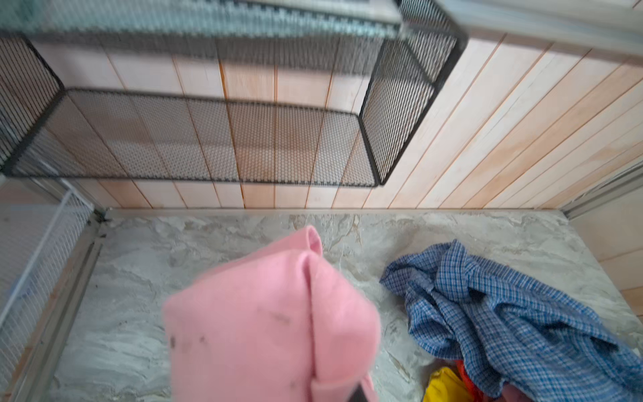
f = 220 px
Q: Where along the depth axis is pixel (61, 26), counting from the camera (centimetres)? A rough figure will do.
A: 12 centimetres
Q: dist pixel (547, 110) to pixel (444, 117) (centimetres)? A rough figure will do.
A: 18 centimetres
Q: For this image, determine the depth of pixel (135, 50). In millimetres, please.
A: 242 millimetres
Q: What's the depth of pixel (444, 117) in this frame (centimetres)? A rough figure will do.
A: 37 centimetres
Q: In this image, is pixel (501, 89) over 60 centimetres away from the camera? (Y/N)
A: N
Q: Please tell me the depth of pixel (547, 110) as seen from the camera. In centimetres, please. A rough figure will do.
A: 38 centimetres
